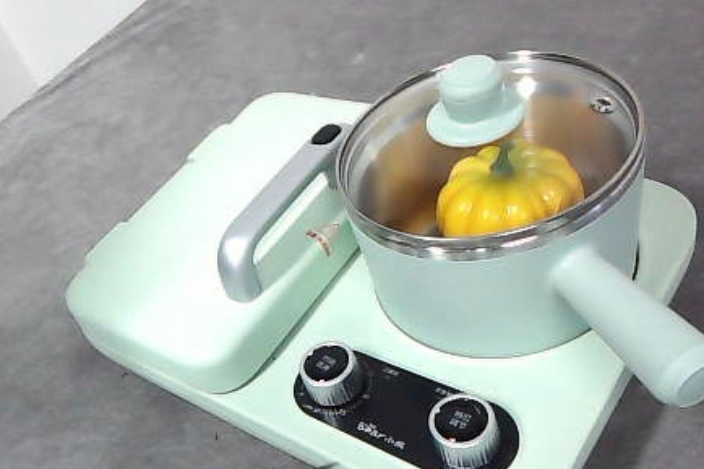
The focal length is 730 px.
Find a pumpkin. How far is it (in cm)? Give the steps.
Location: (510, 189)
Edge pixels: (435, 204), (575, 169)
Size in the image = √((575 − 435)² + (204 − 169)²) = 144 px
Actual size ≈ 7.8 cm
Depth = focal length × actual size / size in the image = 730 × 7.8 / 144 = 39.5 cm
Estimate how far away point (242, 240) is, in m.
0.429
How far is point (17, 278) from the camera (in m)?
0.690
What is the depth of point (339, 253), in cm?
47.5
